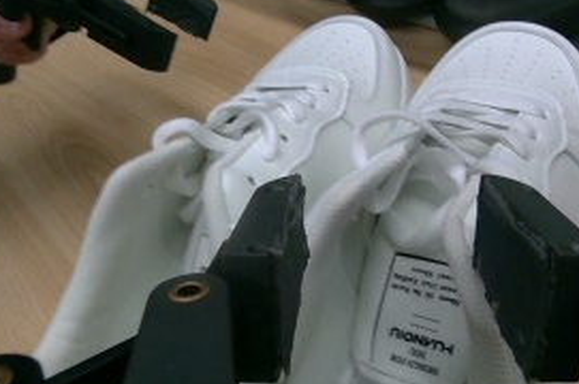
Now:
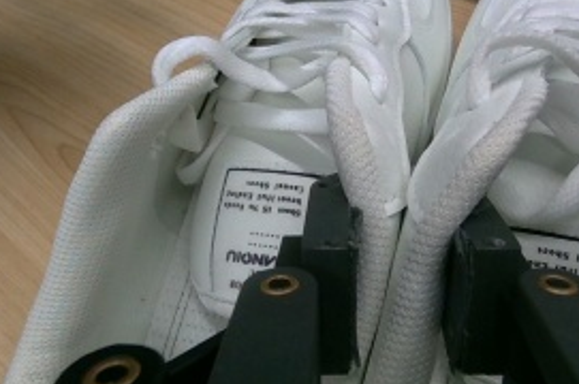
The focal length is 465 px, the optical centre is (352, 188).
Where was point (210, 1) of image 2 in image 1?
[240, 82]
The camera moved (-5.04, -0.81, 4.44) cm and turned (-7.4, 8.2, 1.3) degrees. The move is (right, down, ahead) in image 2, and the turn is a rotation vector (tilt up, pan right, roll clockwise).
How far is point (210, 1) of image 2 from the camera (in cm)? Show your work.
Match in image 1: (240, 82)
Lens distortion: small
Corrected for the turn = (240, 82) rotated by (7.4, -8.2, -1.3) degrees = (157, 13)
Shift in x = 157 - 210 = -53 px
Pixels from centre = 157 - 352 = -195 px
Depth = (focal length * move right - pixels from centre * move ahead) / shift = (465 * (-5.04) - (-195) * 4.44) / (-53) = (-2343.6 - (-865.8)) / (-53) = -1477.8 / (-53) = 27.9 cm
